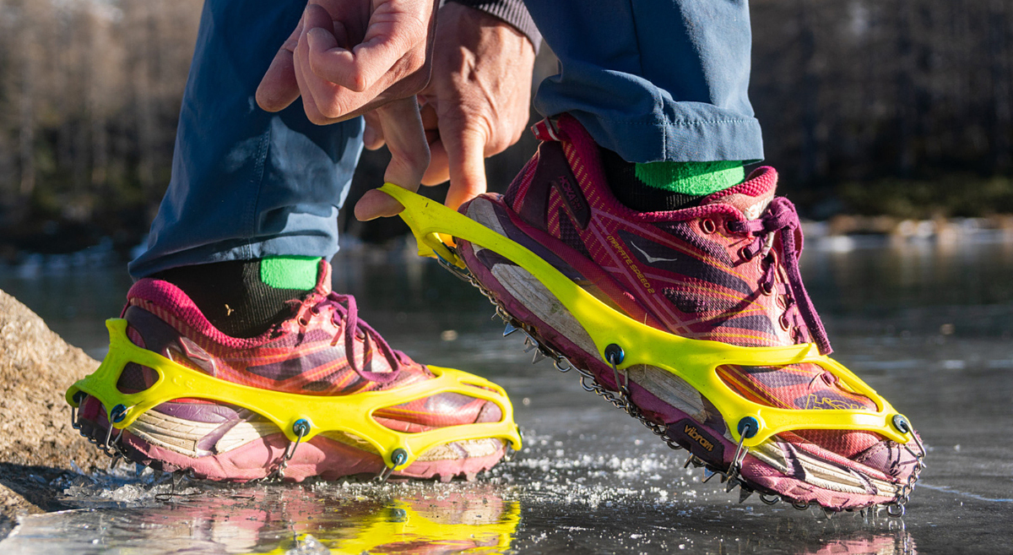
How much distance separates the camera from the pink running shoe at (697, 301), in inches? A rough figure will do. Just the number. 27
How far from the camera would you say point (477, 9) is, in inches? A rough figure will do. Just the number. 33
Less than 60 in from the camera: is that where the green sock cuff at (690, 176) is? Yes.
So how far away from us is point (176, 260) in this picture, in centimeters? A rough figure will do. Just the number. 77
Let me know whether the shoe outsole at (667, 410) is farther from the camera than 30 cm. Yes.
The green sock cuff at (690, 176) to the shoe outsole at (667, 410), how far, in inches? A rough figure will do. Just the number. 6
